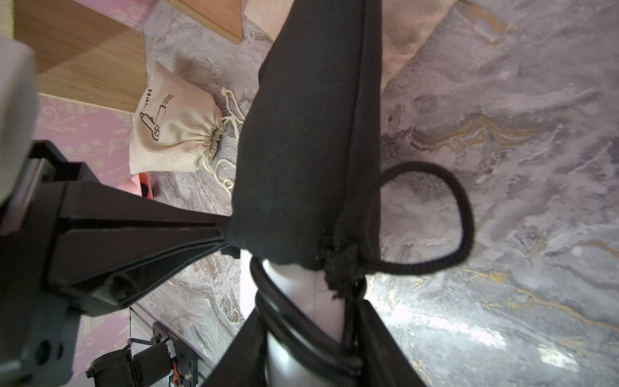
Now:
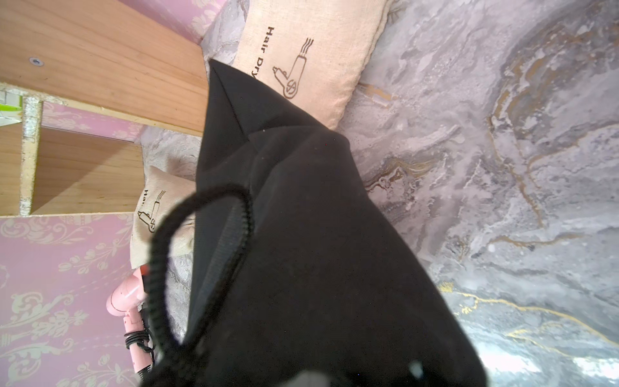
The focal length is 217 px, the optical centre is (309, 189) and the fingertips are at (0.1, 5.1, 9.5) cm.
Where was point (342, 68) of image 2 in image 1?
out of view
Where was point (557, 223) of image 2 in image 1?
out of view
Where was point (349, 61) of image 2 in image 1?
out of view
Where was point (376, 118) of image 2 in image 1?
[471, 55]
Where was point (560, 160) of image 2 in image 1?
out of view
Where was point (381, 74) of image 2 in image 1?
out of view
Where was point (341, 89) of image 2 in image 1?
[436, 2]
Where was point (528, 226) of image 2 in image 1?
out of view
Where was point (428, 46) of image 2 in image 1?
out of view
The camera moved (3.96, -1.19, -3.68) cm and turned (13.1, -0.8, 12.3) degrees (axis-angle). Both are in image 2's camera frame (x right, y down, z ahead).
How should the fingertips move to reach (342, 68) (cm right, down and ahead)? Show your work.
In image 1: out of view, so can't triangulate
Depth by eye ≈ 23.5 cm
Right of the camera ≈ 3.6 cm
Down from the camera ≈ -12.2 cm
Offset = (right, down, depth) - fingertips = (3.6, -12.2, 23.5) - (0.1, 5.1, 9.5) = (3.5, -17.3, 14.0) cm
Would the fingertips close on that exact spot? no
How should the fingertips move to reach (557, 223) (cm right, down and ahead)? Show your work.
In image 1: out of view, so can't triangulate
Depth by eye ≈ 14.2 cm
Right of the camera = (x - centre x) * depth / focal length = (557 - 309) * 14.2 / 217 = 16.2 cm
Down from the camera = (y - centre y) * depth / focal length = (223 - 189) * 14.2 / 217 = 2.2 cm
Offset = (right, down, depth) - fingertips = (16.2, 2.2, 14.2) - (0.1, 5.1, 9.5) = (16.1, -2.9, 4.7) cm
Would the fingertips close on that exact spot? no
